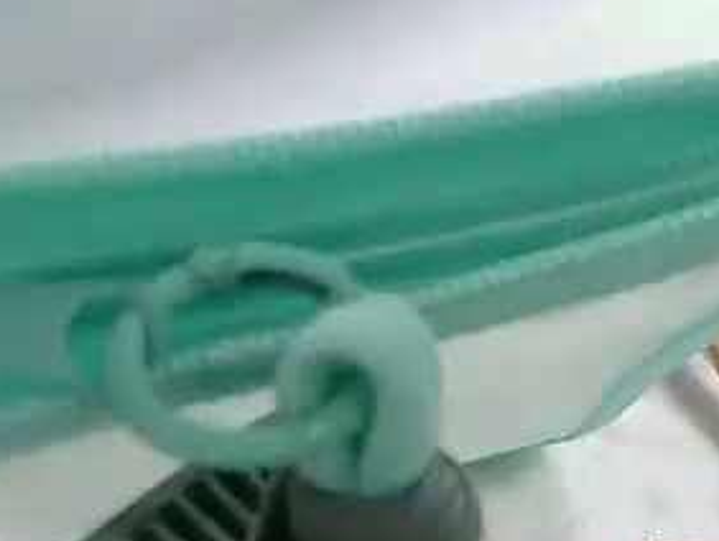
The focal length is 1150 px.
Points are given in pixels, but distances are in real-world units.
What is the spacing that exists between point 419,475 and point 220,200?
0.102 feet

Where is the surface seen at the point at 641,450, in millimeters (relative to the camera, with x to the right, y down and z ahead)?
(74, 47, 302)

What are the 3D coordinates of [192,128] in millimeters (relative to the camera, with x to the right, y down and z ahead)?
(-59, -50, 404)

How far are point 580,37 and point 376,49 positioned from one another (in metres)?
0.077

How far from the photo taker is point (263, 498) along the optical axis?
10.8cm

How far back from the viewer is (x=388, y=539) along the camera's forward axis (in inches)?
4.00

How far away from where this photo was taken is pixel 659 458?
0.982ft

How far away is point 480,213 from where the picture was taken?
11.6cm

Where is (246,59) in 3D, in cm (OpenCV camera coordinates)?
(-4.3, -7.9, 42.9)

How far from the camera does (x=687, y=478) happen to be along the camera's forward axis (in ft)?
0.966

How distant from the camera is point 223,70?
1.400ft

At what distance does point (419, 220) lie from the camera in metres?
0.114

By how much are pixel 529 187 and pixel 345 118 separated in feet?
0.956

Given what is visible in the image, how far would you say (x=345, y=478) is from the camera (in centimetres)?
9.9

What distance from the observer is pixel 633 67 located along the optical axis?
41.1 centimetres

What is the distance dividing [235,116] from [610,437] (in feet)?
0.592
